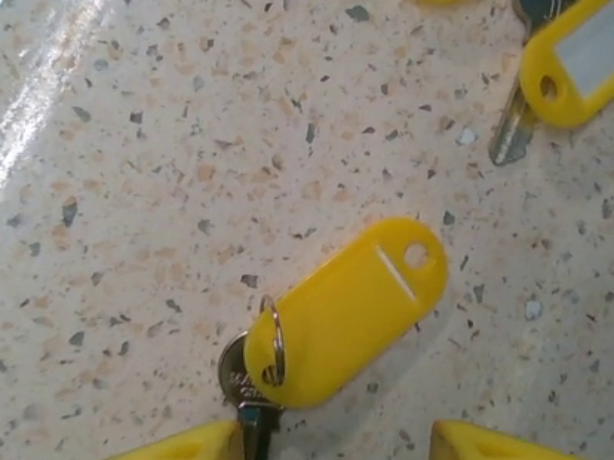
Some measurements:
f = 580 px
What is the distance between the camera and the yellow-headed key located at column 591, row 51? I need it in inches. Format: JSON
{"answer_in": 5}
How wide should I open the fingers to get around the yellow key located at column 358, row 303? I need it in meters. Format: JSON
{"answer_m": 0.02}
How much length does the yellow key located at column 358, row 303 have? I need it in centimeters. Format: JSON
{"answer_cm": 5}
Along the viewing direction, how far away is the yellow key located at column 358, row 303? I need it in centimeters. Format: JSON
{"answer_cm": 12}
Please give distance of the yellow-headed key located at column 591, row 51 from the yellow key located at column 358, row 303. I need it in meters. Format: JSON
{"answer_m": 0.08}
